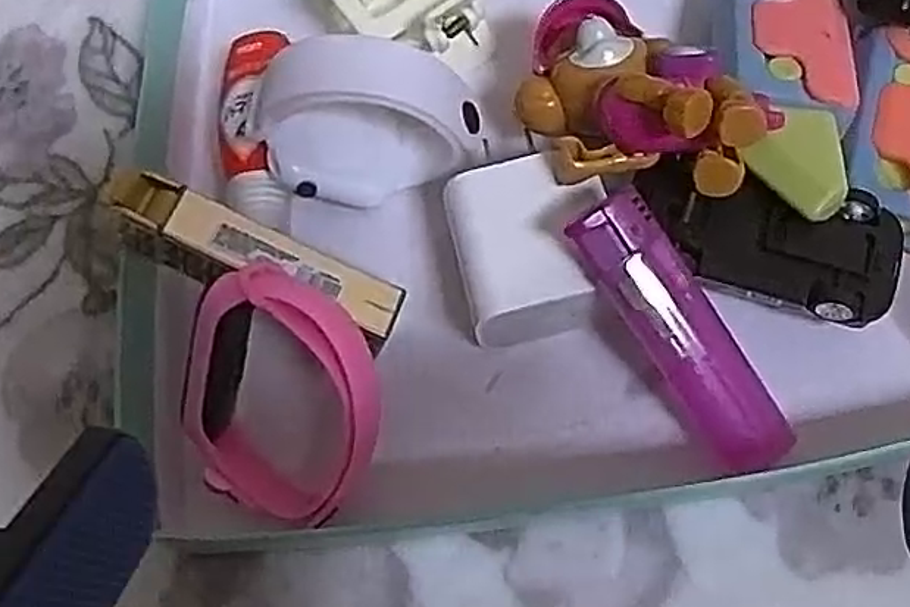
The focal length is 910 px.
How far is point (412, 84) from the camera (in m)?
0.235
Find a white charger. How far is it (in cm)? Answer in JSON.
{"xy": [513, 260], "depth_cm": 22.6}
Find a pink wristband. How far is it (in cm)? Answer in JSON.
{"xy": [285, 400], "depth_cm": 23.8}
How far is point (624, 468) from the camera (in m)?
0.224
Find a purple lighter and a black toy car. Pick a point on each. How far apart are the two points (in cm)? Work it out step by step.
Purple lighter: pixel (675, 327), depth ≈ 21.3 cm
Black toy car: pixel (793, 260), depth ≈ 22.5 cm
Gap across the image ≈ 3.6 cm
Depth gap = 22.5 − 21.3 = 1.2 cm
Total distance = √(gap across the image² + depth gap²) = √(3.6² + 1.2²) = 3.8 cm
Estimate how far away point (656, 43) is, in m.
0.253
